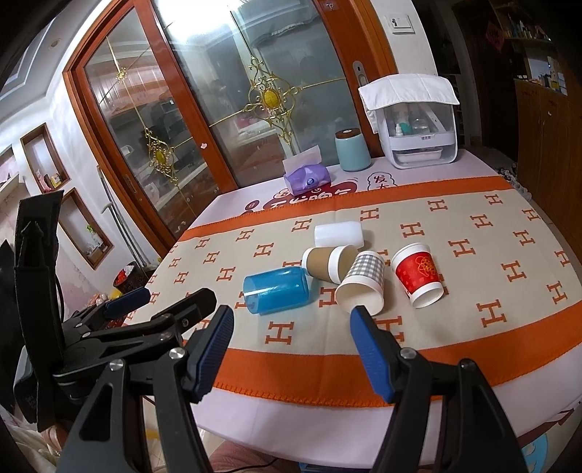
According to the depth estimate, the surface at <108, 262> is 129.2 centimetres from the camera.
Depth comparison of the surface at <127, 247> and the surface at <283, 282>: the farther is the surface at <127, 247>.
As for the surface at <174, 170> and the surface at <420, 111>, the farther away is the surface at <174, 170>.
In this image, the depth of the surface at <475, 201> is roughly 39.0 centimetres.
